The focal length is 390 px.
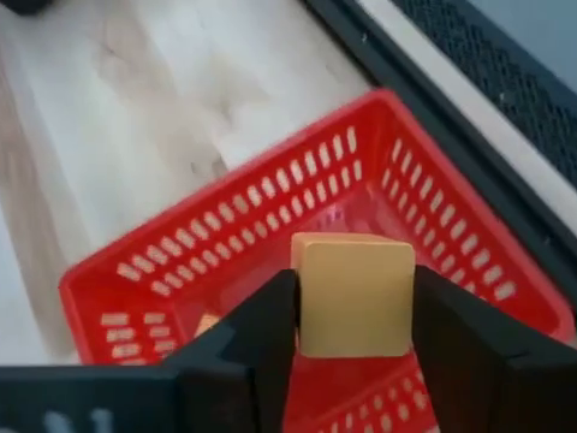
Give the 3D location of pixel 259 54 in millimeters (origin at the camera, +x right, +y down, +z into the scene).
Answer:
(-18, -102, 249)

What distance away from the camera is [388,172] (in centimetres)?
18.1

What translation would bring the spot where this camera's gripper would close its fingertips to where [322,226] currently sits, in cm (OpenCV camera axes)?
(0.1, -1.4, 9.1)

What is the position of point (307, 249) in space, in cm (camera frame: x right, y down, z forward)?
(0.5, 0.8, 9.7)

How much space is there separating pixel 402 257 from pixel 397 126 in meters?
0.079

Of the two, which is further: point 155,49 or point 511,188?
point 155,49

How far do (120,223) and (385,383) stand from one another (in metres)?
0.165

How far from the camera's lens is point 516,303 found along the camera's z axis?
136mm

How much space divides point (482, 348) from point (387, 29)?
206mm

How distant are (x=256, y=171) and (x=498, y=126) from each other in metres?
0.128

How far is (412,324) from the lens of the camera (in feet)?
0.323

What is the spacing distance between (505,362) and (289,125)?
188 millimetres

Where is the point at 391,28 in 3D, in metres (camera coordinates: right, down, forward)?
(0.060, -0.109, 0.224)

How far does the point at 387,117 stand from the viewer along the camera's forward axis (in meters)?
0.161

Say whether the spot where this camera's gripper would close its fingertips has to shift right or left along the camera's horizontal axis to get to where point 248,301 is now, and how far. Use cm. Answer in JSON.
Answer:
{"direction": "left", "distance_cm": 2.5}

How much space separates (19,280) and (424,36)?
0.270 meters

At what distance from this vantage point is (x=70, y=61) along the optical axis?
279 millimetres

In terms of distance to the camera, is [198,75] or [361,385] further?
[198,75]

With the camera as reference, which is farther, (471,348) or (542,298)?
(542,298)

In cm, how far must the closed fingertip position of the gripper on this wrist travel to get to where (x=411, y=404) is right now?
6.7

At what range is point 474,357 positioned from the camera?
0.069m

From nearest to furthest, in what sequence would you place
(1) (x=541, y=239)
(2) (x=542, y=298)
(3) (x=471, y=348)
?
(3) (x=471, y=348) → (2) (x=542, y=298) → (1) (x=541, y=239)

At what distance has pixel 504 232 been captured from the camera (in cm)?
13.4

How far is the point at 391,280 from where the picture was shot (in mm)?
97

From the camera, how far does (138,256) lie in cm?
16.8

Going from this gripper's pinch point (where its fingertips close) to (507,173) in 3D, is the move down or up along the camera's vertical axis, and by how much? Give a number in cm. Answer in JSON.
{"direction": "up", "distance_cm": 4.0}

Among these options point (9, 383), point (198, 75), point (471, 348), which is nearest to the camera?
point (9, 383)
